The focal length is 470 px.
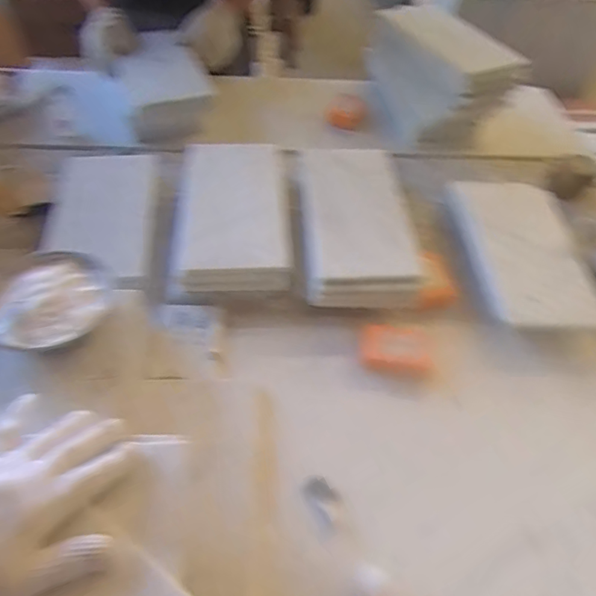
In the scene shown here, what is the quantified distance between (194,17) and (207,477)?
2.947 ft

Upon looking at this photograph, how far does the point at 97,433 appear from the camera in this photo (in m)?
0.406

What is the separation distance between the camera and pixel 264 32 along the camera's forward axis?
6.712 ft

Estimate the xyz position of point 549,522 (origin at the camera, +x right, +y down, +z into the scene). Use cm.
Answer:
(28.6, 25.6, 53.2)

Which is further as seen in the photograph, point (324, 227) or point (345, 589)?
point (324, 227)

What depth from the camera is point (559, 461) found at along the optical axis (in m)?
0.598

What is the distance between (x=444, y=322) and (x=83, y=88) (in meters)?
0.894

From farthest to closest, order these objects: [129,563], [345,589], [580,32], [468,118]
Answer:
1. [580,32]
2. [468,118]
3. [345,589]
4. [129,563]

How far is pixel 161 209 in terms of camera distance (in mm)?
846

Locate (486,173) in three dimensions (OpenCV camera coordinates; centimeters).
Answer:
(40.3, -26.6, 100.6)

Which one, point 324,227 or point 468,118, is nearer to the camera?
point 324,227

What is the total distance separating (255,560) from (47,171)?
2.517 ft

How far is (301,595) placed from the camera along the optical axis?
47.6cm

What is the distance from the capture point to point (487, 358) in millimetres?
665

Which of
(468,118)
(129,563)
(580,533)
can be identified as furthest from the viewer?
(468,118)

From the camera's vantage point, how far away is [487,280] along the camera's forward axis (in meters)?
0.733

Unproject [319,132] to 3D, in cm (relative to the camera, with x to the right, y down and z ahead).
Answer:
(4.6, -35.3, 100.8)

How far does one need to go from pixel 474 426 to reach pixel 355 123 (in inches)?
26.65

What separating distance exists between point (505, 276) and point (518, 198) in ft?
0.558

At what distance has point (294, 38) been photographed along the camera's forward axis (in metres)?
2.530

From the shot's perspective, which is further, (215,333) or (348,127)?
(348,127)

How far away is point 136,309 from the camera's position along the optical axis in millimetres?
631

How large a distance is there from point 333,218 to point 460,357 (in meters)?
0.280
